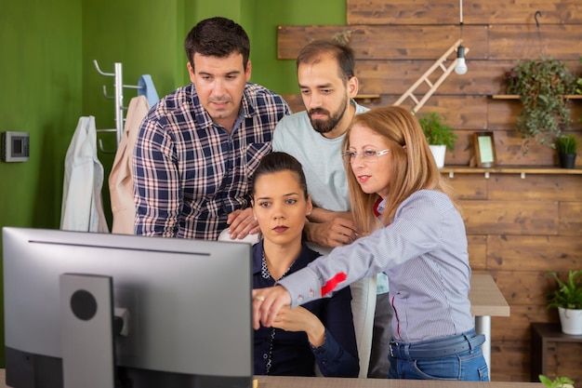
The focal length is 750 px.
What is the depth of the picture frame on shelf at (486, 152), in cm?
493.4
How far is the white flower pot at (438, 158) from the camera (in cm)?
478.5
